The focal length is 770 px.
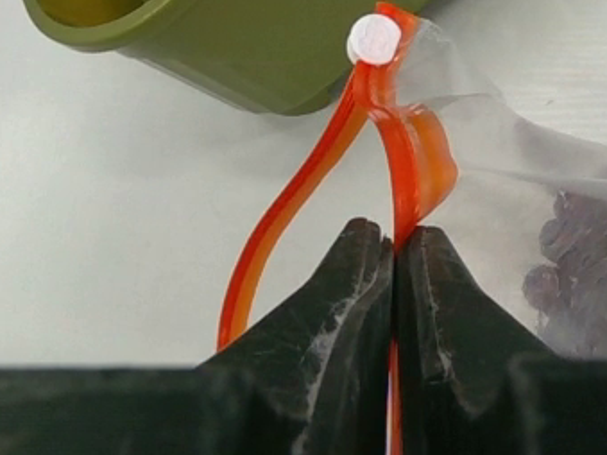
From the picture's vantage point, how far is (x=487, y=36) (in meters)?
0.451

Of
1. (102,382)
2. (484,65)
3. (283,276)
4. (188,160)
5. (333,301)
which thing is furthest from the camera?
(188,160)

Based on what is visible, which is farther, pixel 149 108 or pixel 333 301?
pixel 149 108

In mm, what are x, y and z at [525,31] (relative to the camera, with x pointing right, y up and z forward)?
(133, 117, 439)

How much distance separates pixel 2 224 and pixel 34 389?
2.160 feet

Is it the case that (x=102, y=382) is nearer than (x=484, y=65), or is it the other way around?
(x=102, y=382)

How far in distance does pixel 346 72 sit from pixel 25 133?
320 mm

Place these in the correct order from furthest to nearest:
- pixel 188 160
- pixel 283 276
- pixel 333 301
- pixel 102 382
pixel 188 160 → pixel 283 276 → pixel 333 301 → pixel 102 382

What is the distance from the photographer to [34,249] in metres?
0.625

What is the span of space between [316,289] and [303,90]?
0.375 m

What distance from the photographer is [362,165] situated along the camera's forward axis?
0.479 m

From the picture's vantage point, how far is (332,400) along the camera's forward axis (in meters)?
0.079

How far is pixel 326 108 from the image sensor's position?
506 mm

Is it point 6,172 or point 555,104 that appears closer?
point 555,104

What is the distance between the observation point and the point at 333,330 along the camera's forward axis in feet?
0.309

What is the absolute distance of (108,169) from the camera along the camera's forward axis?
23.81 inches

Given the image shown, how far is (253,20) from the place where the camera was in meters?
0.397

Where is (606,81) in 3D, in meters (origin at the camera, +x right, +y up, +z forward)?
(0.168, 0.080, 0.404)

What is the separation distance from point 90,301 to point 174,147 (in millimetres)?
123

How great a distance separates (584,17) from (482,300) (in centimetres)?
37.0

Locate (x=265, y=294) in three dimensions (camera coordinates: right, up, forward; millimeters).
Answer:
(-21, -41, 497)

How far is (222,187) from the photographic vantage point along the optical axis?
1.763 feet

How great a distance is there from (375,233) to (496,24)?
1.148 ft
